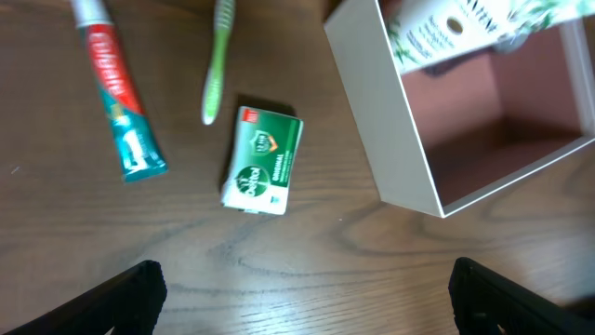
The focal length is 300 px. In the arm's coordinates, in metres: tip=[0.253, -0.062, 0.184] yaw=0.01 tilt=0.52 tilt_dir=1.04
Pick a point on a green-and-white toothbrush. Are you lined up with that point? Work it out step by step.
Green-and-white toothbrush: pixel (221, 37)
Where the gripper would land: (242, 204)
Gap right in the picture ≈ -0.018 m
Gap up in the picture ≈ 0.144 m
Picture right, in the arm's axes = (cos(yaw), sin(yaw)) = (cos(0.01), sin(0.01)) = (1.000, 0.010)
Picture up, in the arm's axes = (-sin(yaw), cos(yaw)) = (-0.010, 1.000)
Move = gap right × picture right + gap up × picture up = -0.018 × (1.000, 0.010) + 0.144 × (-0.010, 1.000) = (-0.019, 0.144) m
Goal = tip + move = (0.253, -0.062) + (-0.019, 0.144) = (0.234, 0.082) m
Distance to move = √((-0.019)² + 0.144²) = 0.145 m
Lined up (within 0.02 m)? 0.145 ≥ 0.02, so no
